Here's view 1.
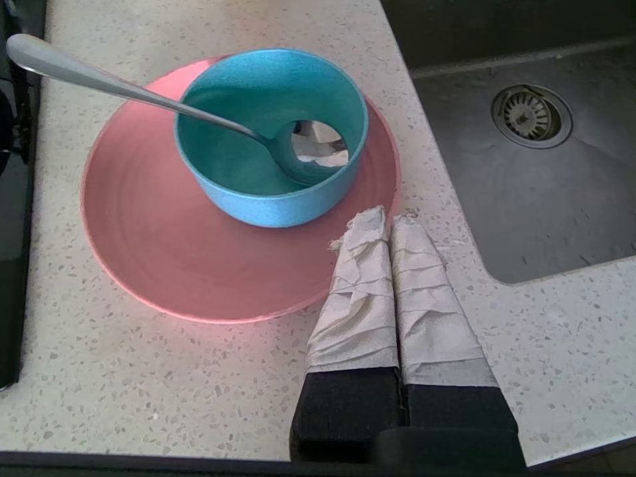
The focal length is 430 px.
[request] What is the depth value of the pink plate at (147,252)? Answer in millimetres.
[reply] The distance from the camera to the pink plate at (147,252) comes out to 270 mm.
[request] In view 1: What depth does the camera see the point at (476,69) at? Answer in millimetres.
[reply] The point at (476,69) sits 659 mm from the camera.
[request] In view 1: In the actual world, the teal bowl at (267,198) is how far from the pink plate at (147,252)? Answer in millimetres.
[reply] The distance from the teal bowl at (267,198) to the pink plate at (147,252) is 86 mm.
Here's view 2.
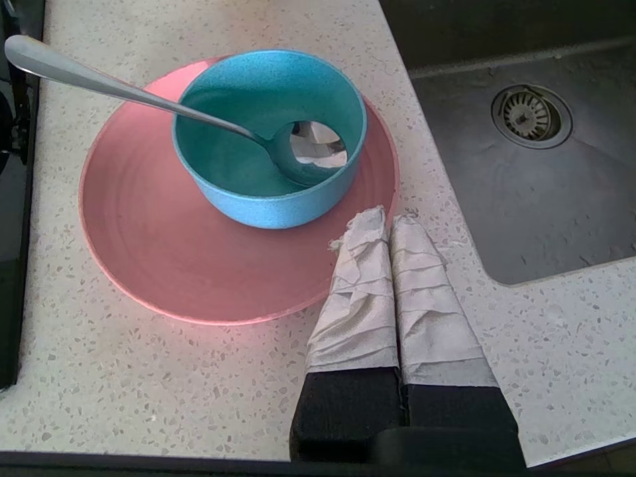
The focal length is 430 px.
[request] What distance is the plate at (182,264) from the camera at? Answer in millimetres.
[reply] The distance from the camera to the plate at (182,264) comes out to 270 mm.
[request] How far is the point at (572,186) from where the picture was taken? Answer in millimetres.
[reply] The range from the camera to the point at (572,186) is 563 mm.
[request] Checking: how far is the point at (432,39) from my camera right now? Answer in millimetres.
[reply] The estimated depth of the point at (432,39) from the camera is 606 mm.
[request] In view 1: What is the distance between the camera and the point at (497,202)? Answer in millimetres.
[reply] Judging by eye, the point at (497,202) is 553 mm from the camera.
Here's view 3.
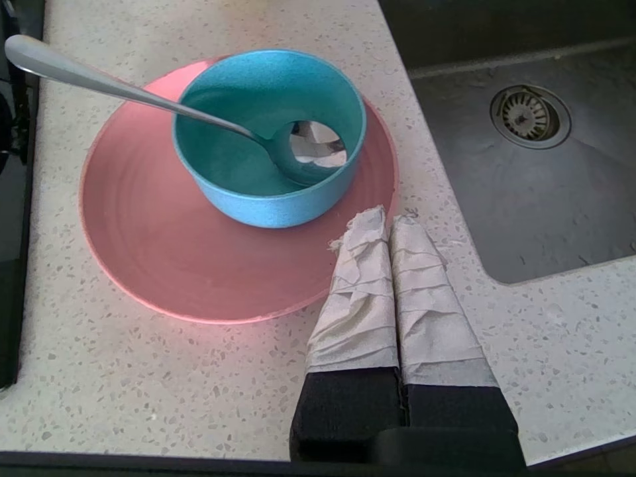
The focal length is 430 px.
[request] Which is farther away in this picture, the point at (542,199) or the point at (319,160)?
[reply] Looking at the point at (542,199) and the point at (319,160), the one further back is the point at (542,199).
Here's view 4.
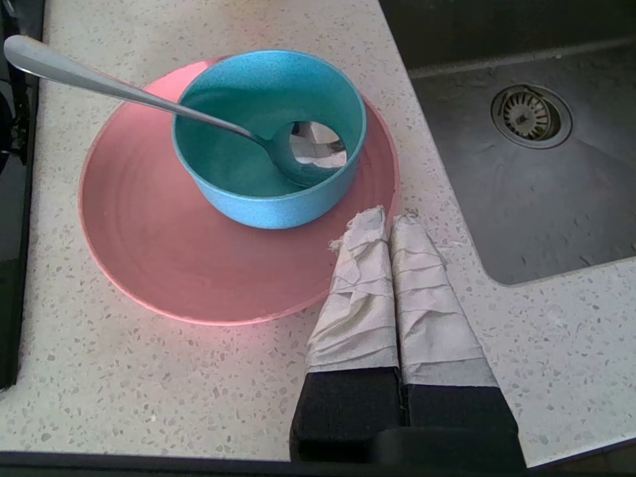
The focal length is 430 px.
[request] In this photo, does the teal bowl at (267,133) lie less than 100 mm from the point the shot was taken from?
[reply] no
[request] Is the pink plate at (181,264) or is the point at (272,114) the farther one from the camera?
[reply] From the camera's viewpoint, the farther of the pink plate at (181,264) and the point at (272,114) is the point at (272,114).
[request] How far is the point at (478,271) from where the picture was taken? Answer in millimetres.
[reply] The picture puts the point at (478,271) at a depth of 285 mm.
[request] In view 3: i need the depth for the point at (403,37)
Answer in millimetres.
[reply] The range from the camera to the point at (403,37) is 597 mm.
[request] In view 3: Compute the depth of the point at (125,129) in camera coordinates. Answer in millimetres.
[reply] The picture puts the point at (125,129) at a depth of 297 mm.
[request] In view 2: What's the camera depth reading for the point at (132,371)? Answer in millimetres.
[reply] Along the camera's viewing axis, the point at (132,371) is 255 mm out.
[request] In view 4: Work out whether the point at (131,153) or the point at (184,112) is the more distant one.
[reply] Of the point at (131,153) and the point at (184,112), the one farther from the camera is the point at (131,153).
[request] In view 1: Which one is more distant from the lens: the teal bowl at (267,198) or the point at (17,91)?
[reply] In terms of distance to the camera, between the teal bowl at (267,198) and the point at (17,91) the larger belongs to the point at (17,91).
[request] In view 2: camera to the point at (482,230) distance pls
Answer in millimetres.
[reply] Along the camera's viewing axis, the point at (482,230) is 534 mm out.
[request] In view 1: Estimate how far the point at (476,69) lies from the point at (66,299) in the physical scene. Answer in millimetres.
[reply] A string stretched from the point at (66,299) to the point at (476,69) would measure 634 mm.
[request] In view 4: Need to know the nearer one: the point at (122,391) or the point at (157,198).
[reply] Between the point at (122,391) and the point at (157,198), the one more in the foreground is the point at (122,391).
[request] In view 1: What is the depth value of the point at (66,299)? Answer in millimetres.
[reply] The estimated depth of the point at (66,299) from the camera is 275 mm.
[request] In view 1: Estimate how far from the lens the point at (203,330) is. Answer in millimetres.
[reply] The depth of the point at (203,330) is 264 mm.
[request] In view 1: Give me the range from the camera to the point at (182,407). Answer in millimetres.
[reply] Measured from the camera, the point at (182,407) is 245 mm away.
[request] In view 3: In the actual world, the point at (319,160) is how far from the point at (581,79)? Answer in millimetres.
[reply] Going straight from the point at (319,160) to the point at (581,79) covers 591 mm.
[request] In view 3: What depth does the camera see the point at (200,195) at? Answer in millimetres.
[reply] The range from the camera to the point at (200,195) is 296 mm.
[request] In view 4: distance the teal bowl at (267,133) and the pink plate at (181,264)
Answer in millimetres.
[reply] Measured in 3D, the distance from the teal bowl at (267,133) to the pink plate at (181,264) is 107 mm.
